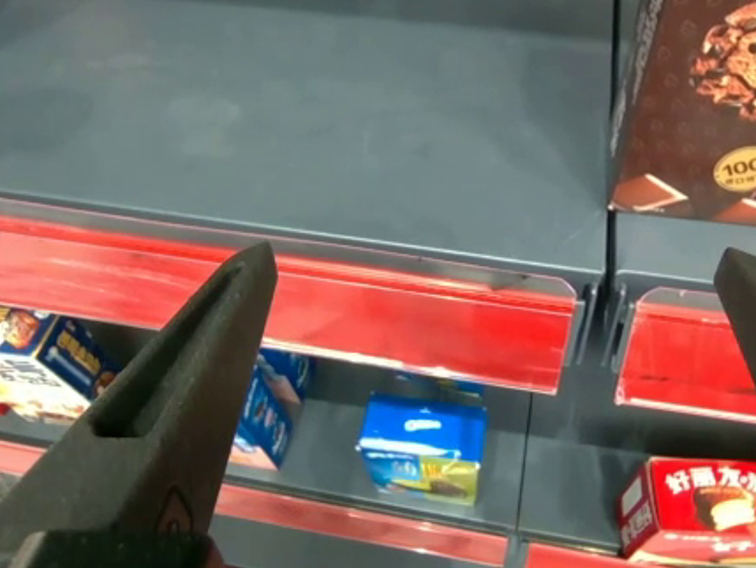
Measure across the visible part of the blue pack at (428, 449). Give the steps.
Physical span ≈ 9.8 cm
Endpoints: (359, 440), (481, 456)
Span in pixels = √((481 − 359)² + (456 − 440)²) = 123 px
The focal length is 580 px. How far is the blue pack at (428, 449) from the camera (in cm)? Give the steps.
Distance = focal length × physical span / span in pixels = 580 × 9.8 / 123 = 46.2 cm
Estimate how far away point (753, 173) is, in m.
0.187
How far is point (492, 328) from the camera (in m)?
0.208
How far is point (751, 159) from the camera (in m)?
0.183
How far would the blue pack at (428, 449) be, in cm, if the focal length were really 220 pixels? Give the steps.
Distance = focal length × physical span / span in pixels = 220 × 9.8 / 123 = 17.5 cm
